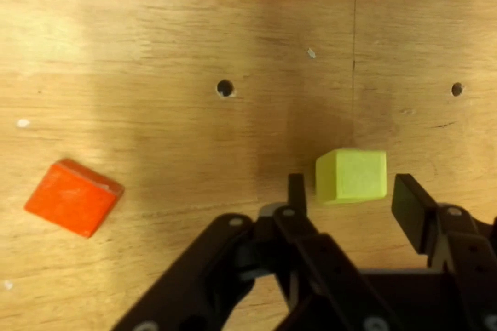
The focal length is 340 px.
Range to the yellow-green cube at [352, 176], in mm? 188
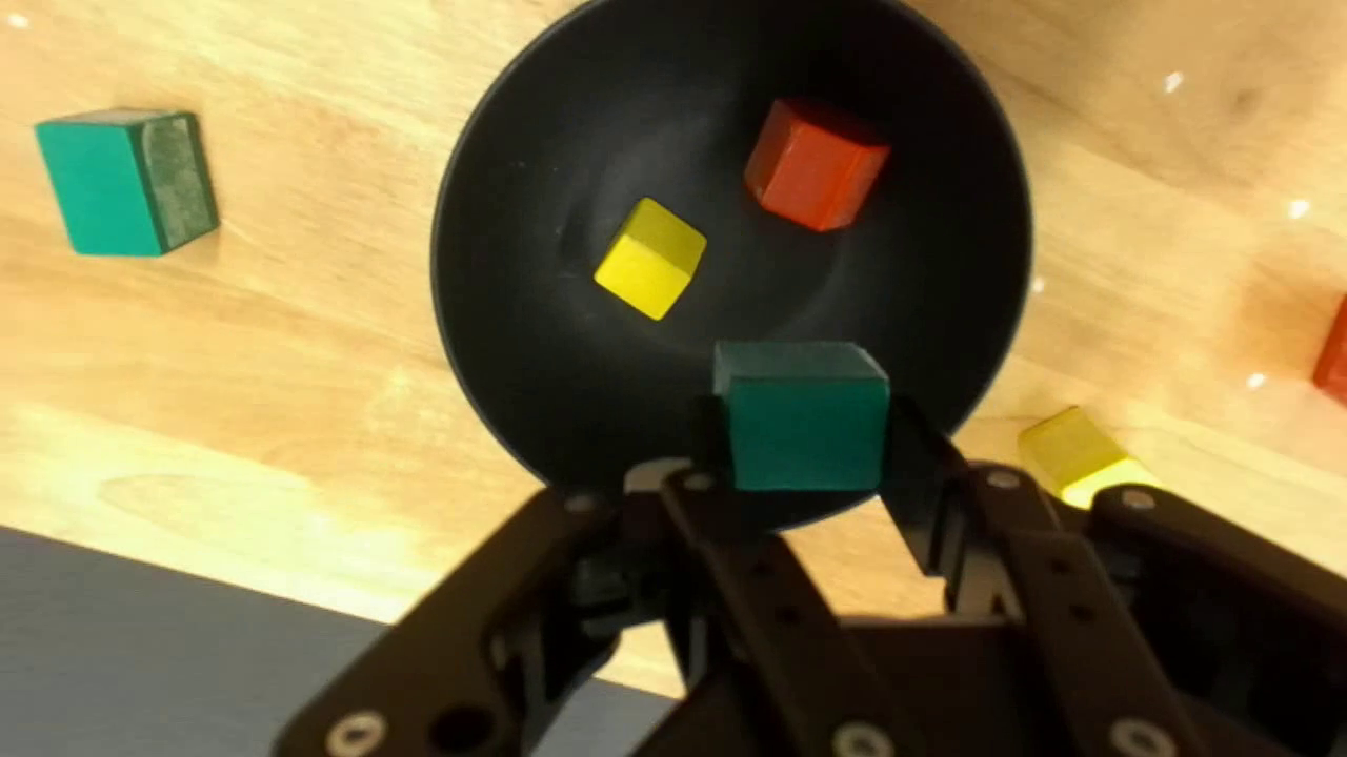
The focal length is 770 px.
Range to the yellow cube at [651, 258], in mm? 256
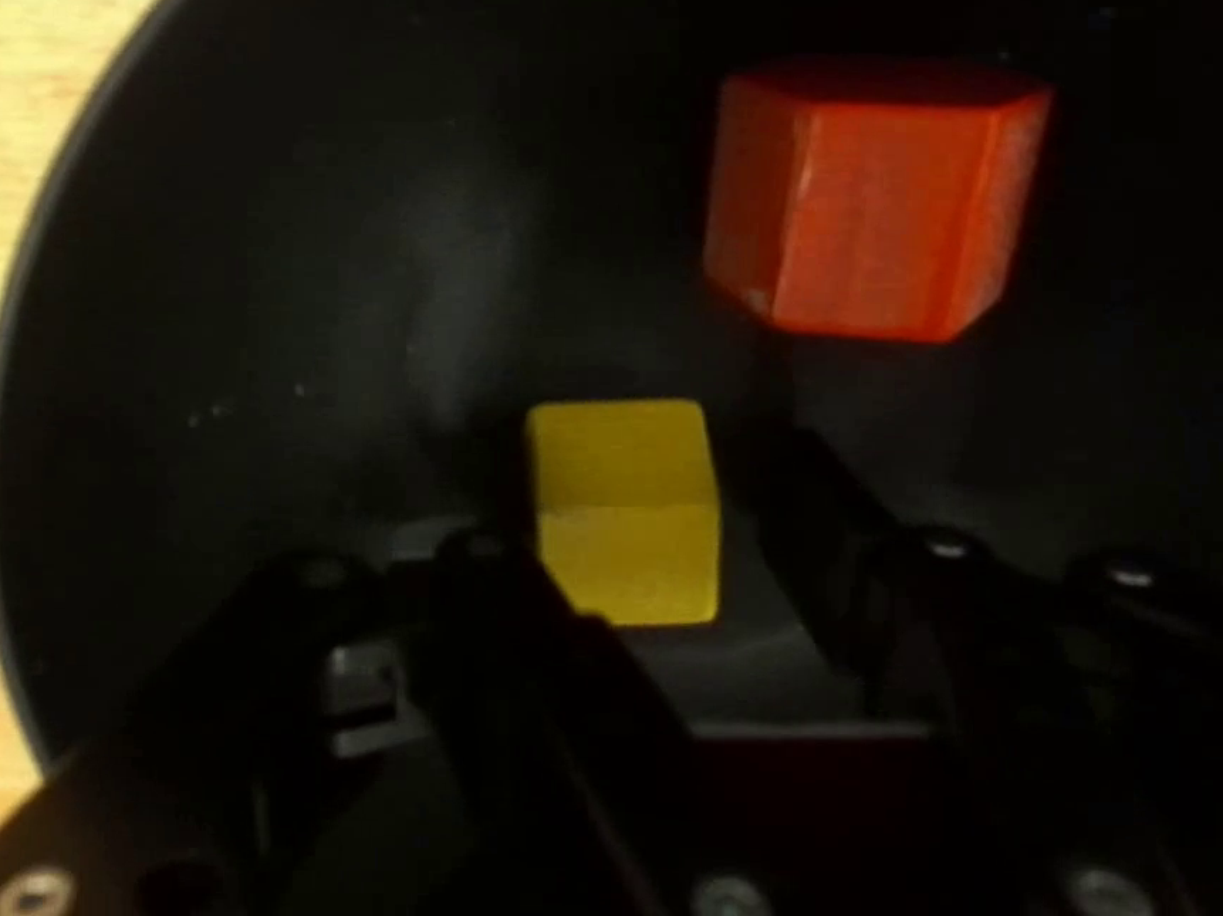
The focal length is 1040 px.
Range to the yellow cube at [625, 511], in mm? 140
